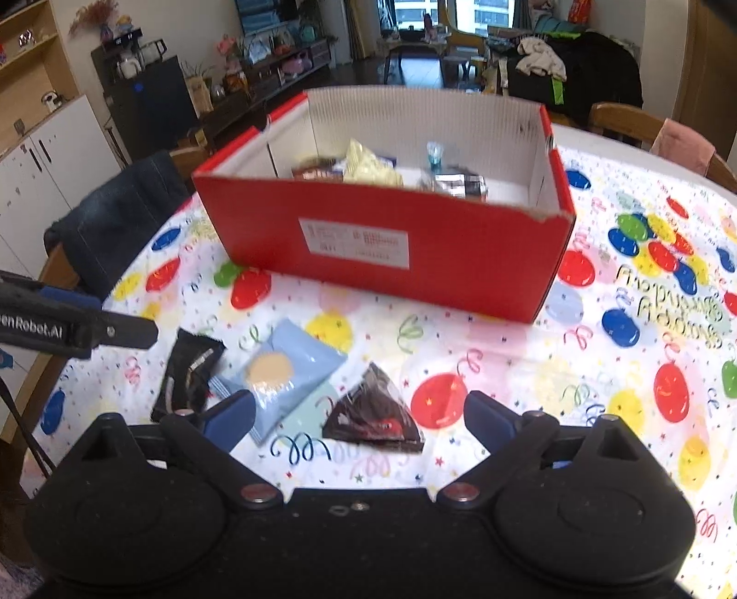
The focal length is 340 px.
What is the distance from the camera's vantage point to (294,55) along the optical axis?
9.537 ft

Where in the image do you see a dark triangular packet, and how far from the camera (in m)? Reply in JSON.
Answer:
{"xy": [373, 410], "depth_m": 0.185}

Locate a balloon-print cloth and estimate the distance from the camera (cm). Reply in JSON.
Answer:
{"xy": [622, 369], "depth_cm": 20.7}

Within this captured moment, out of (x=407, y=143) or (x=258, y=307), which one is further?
(x=407, y=143)

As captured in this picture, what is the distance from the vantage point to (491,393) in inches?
8.56

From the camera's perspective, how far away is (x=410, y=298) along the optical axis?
0.270 meters

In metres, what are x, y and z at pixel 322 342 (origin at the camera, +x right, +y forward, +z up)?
(-0.030, 0.259, -0.021)

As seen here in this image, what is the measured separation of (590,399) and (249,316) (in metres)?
0.279

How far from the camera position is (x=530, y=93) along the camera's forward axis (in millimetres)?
1382

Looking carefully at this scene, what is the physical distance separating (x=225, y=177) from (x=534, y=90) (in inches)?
73.28

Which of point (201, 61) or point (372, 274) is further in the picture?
point (201, 61)

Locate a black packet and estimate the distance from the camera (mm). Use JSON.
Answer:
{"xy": [187, 373], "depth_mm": 225}

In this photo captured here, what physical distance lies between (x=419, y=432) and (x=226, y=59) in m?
3.461

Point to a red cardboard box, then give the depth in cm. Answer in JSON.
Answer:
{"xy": [484, 272], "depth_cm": 21.8}

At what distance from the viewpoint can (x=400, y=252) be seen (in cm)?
23.2

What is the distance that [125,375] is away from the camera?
262 millimetres

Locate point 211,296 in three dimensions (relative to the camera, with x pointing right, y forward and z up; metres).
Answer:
(-0.143, 0.305, 0.016)

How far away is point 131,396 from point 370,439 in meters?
0.215

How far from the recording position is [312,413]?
227 mm

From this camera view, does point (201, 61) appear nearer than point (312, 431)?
No

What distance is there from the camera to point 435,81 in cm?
286.0
